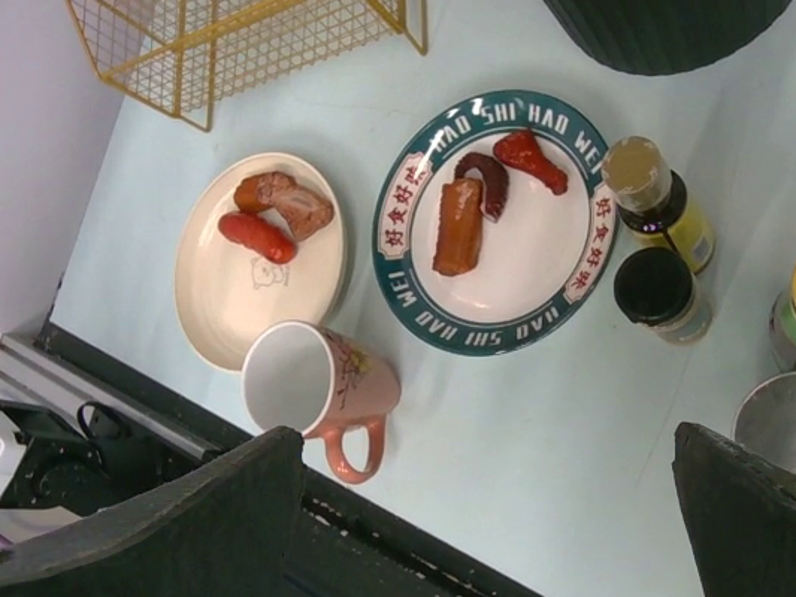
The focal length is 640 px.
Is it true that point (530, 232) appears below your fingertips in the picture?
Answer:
No
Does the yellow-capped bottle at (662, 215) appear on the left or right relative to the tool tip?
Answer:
Right
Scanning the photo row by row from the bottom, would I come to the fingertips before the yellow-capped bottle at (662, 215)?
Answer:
Yes
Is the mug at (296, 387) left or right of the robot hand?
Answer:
Left
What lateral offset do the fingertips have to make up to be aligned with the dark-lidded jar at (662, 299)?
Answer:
Right by 8.9 centimetres
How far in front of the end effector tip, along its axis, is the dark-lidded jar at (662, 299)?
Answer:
About 15.3 centimetres
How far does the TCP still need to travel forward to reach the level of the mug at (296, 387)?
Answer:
About 19.7 centimetres
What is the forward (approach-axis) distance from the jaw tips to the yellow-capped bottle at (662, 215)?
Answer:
About 18.3 centimetres
